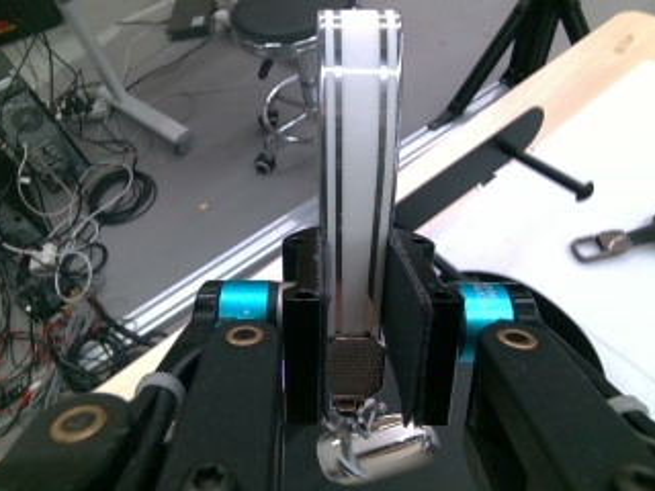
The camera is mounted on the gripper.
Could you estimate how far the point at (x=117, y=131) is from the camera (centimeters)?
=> approx. 156.0 cm
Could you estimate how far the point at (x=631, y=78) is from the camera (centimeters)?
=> approx. 48.9 cm
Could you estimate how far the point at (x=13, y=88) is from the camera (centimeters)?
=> approx. 122.8 cm
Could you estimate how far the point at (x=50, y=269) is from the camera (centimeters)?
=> approx. 120.8 cm
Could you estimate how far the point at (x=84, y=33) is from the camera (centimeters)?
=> approx. 135.4 cm
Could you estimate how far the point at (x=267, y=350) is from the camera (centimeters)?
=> approx. 6.6 cm
